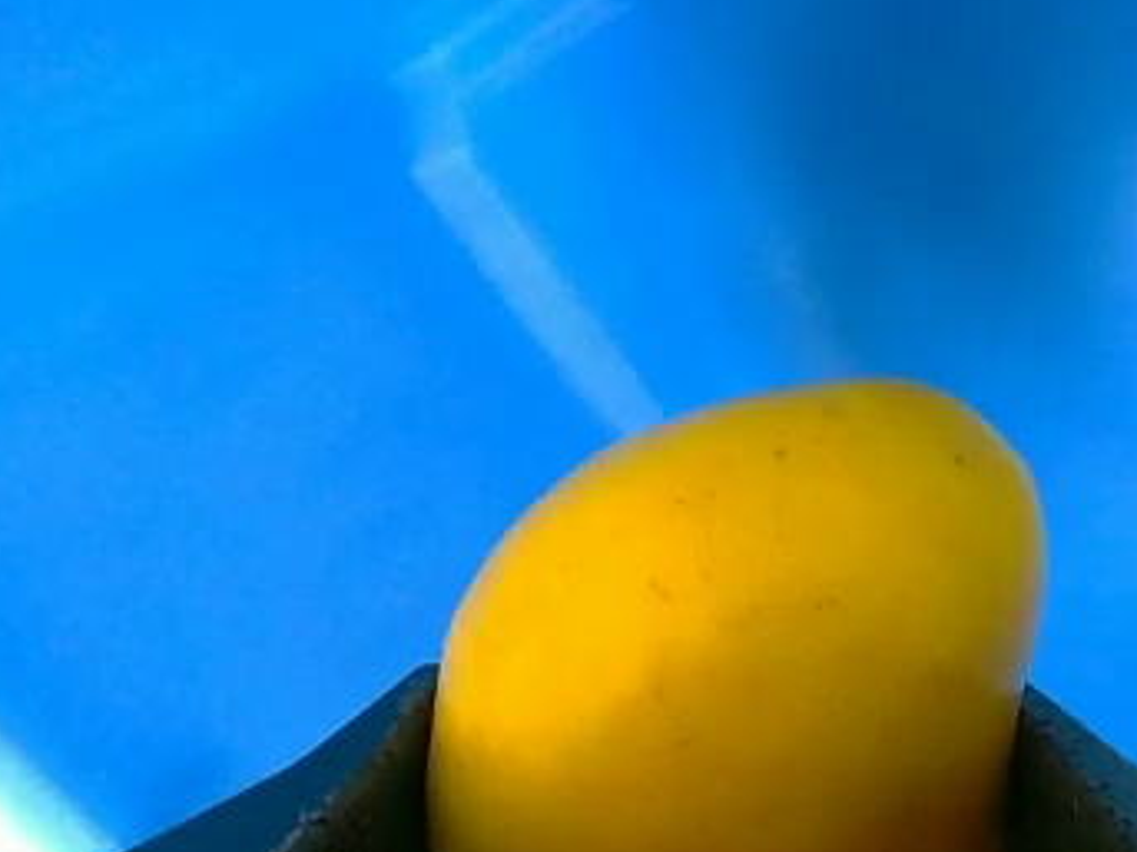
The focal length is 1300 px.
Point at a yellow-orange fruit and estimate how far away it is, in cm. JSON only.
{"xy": [734, 565], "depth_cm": 11.0}
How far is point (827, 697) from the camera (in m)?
0.110
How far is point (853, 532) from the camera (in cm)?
11.3
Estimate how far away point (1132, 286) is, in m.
0.190
